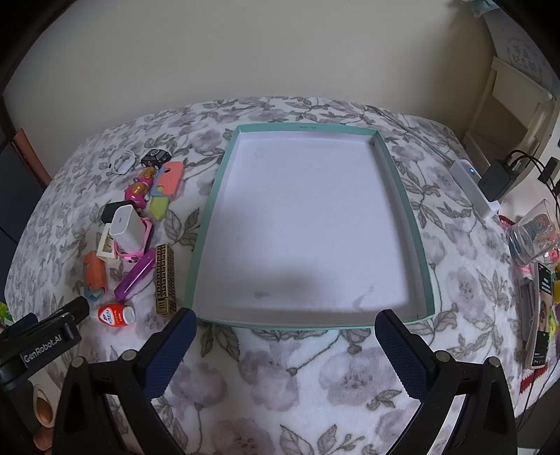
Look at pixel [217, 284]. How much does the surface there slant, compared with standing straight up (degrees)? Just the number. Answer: 90
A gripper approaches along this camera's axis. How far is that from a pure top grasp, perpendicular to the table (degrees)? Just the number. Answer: 33
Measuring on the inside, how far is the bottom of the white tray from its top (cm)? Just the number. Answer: 2.2
